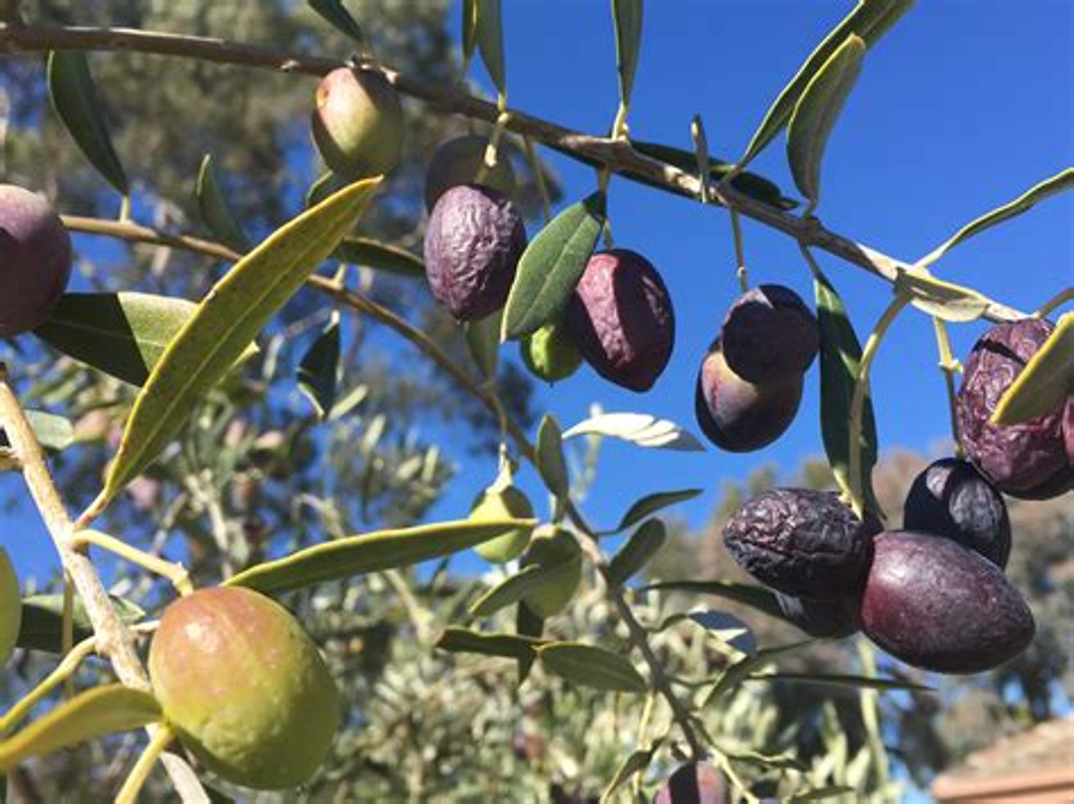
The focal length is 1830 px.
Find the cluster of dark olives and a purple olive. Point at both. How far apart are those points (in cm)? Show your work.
Cluster of dark olives: at (755, 370), depth ≈ 25.6 cm
Purple olive: at (624, 320), depth ≈ 26.2 cm
Offset in the image plane ≈ 1.9 cm
Depth offset = 26.2 - 25.6 = 0.6 cm
Total distance = sqrt(offset in the image plane^2 + depth offset^2) = sqrt(1.9^2 + 0.6^2) = 2.0 cm
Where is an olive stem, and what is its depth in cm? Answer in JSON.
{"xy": [862, 399], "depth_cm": 25.2}
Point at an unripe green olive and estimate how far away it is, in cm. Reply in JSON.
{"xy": [243, 687], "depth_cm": 18.4}
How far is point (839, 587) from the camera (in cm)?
25.1
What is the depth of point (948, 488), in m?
0.254
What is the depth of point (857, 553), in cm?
24.9
